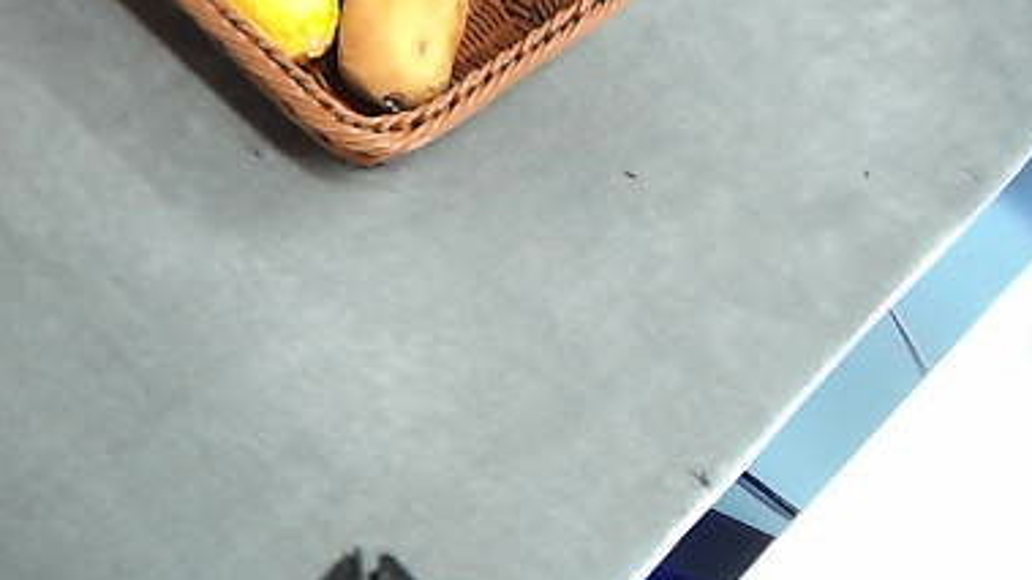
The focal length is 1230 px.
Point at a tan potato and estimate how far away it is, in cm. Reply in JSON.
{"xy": [404, 17], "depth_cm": 55.5}
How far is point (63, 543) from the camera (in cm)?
46.8
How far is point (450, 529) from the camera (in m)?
0.494
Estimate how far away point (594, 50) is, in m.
0.633
